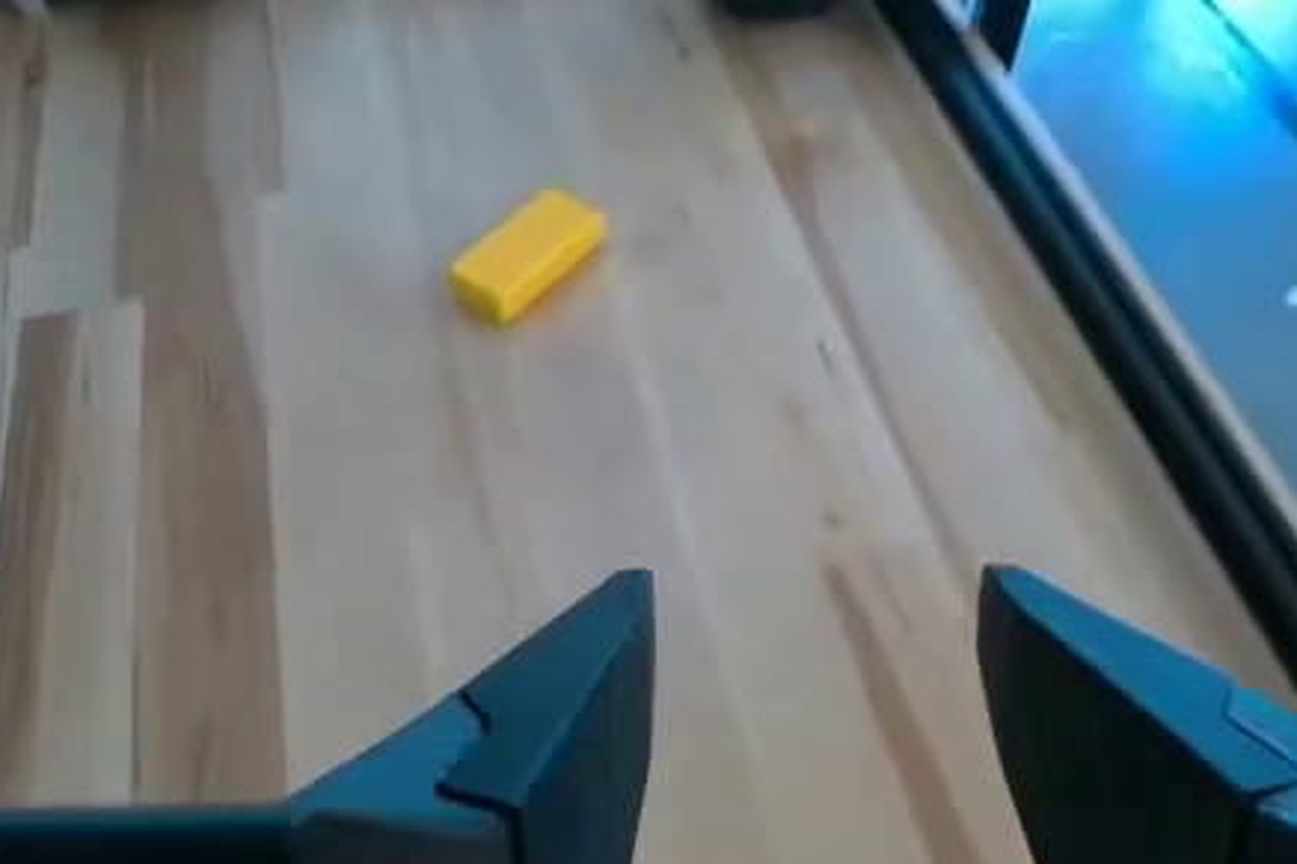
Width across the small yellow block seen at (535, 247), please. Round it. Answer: Approximately 3 centimetres.
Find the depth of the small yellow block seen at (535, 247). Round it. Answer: Somewhere near 39 centimetres.
